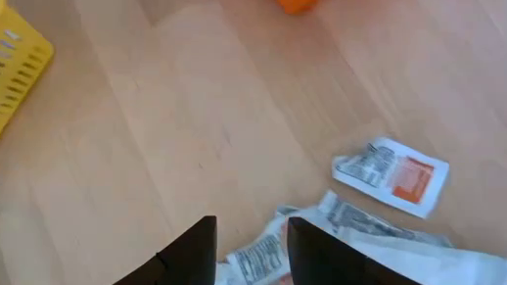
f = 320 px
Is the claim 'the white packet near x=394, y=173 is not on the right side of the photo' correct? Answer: no
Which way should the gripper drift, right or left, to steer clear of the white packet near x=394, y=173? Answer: left
